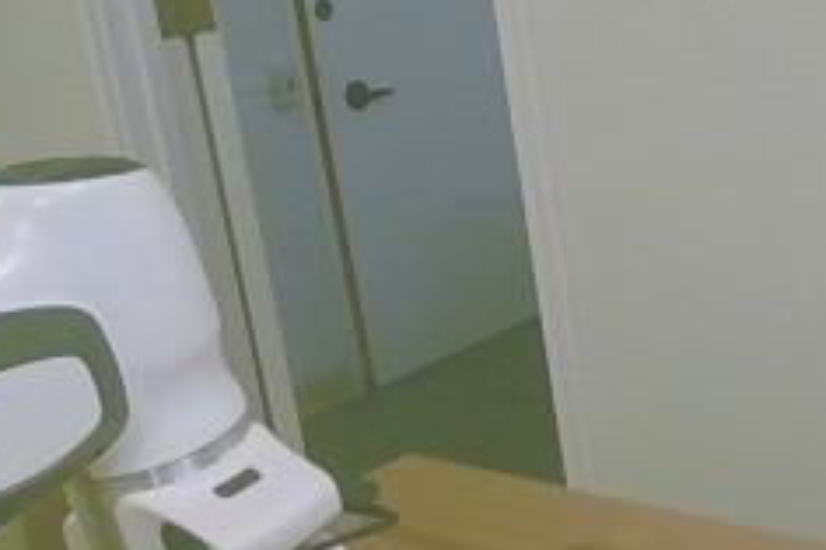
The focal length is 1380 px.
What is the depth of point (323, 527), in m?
0.61
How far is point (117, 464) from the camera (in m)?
0.59
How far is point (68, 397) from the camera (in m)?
0.54
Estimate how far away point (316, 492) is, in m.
0.60
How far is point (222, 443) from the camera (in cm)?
61.1
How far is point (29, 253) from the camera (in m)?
0.55
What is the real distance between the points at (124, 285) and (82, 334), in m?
0.03
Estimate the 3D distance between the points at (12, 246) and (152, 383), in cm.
8.1
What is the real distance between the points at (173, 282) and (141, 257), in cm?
1.8
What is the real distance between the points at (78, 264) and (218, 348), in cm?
7.9
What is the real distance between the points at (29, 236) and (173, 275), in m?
0.06
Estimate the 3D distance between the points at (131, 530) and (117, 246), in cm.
12.6
